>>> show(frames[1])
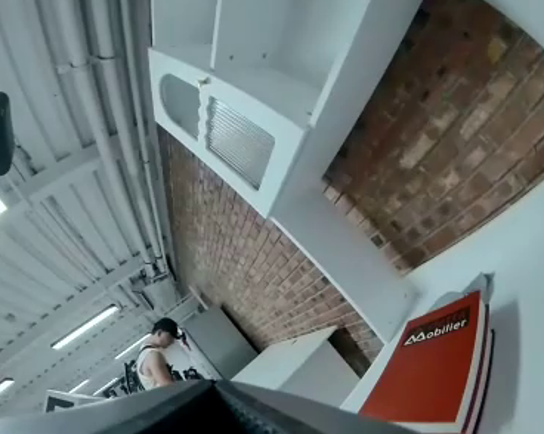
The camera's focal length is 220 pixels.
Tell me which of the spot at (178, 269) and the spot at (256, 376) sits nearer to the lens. spot at (256, 376)
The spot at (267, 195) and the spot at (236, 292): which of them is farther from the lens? spot at (236, 292)
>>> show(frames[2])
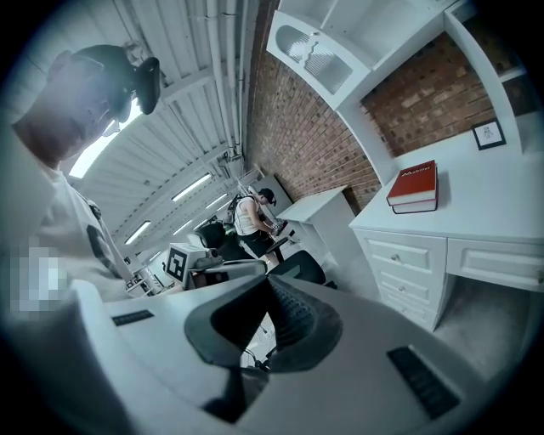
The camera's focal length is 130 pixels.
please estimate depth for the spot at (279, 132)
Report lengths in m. 1.53
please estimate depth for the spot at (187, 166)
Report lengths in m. 2.54
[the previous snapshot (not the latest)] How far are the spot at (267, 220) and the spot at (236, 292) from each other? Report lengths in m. 1.05
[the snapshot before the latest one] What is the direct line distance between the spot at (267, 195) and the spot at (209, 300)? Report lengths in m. 2.51
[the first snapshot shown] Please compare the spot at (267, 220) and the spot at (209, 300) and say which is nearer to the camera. spot at (267, 220)
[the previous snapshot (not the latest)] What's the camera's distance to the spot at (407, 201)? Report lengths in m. 0.68
